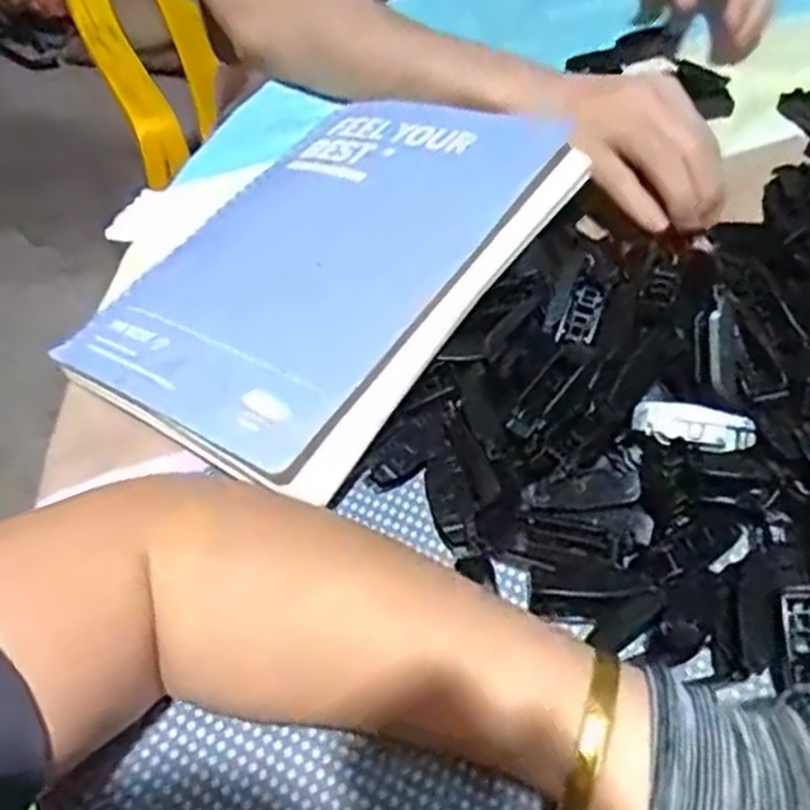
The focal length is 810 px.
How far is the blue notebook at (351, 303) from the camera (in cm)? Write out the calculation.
Endpoints: (512, 115), (228, 474)
Physical size: about 23.3 cm
Apparent size = sqrt((512 - 228)^2 + (474 - 115)^2) = 458 px
Distance = focal length * physical size / apparent size = 810 * 23.3 / 458 = 41.2 cm
